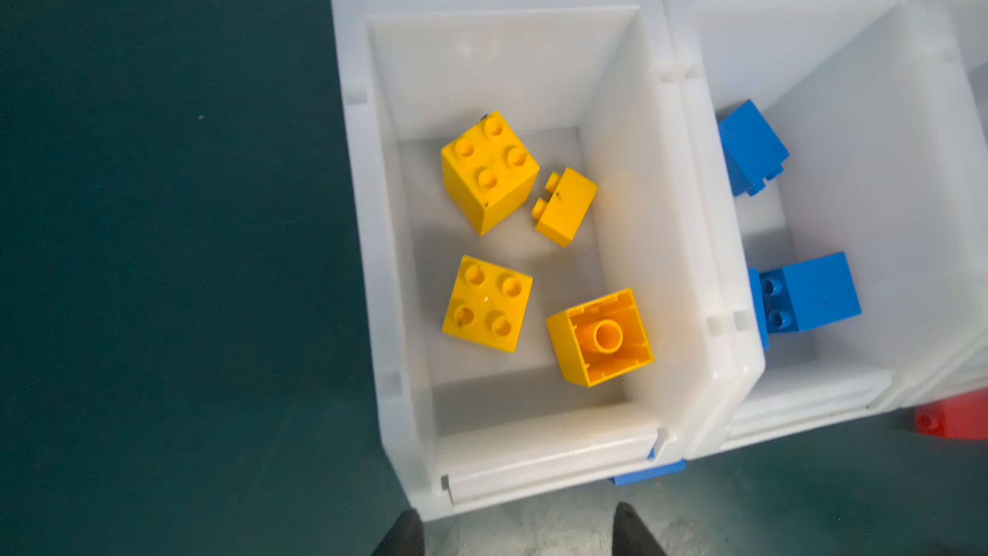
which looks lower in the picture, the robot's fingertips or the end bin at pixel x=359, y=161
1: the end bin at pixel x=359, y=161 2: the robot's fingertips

2

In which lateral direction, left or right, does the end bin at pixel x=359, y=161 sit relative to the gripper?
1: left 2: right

1

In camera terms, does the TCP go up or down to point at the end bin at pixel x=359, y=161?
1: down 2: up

2

